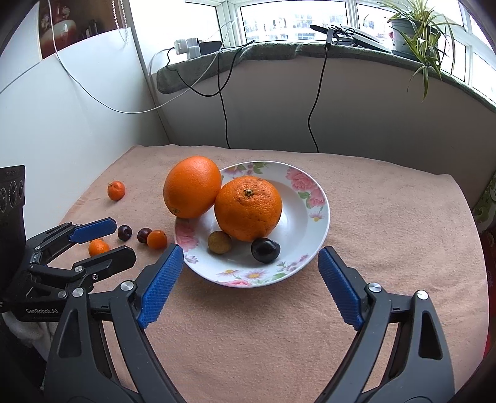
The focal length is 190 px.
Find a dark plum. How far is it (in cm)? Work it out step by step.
Location: (266, 249)
Opposite edges: (251, 245), (278, 256)
Apparent span = √((278 - 251)² + (256 - 245)²) = 29 px
Physical span ≈ 2.8 cm
Distance = focal length × physical span / apparent span = 190 × 2.8 / 29 = 18.3 cm
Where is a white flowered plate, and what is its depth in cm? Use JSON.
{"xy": [300, 232], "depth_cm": 20.1}
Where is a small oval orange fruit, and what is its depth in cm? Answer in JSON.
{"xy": [116, 191], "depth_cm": 31.7}
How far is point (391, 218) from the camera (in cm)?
20.1
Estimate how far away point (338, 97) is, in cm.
34.7
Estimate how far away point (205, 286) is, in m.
0.183
